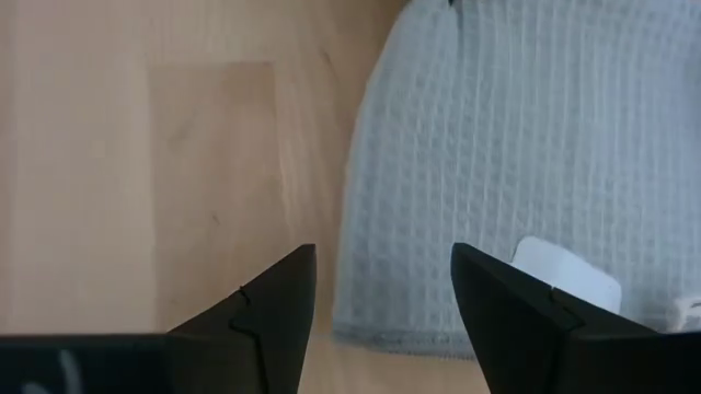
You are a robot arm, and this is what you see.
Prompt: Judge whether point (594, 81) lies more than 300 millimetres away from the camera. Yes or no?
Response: No.

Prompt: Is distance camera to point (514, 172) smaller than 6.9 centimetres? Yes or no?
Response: No.

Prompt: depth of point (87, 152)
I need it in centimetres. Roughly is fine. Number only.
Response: 13

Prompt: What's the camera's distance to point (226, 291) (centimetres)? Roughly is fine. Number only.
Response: 13

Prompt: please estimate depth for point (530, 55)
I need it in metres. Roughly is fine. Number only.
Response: 0.16

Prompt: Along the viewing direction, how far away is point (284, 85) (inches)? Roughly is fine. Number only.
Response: 6

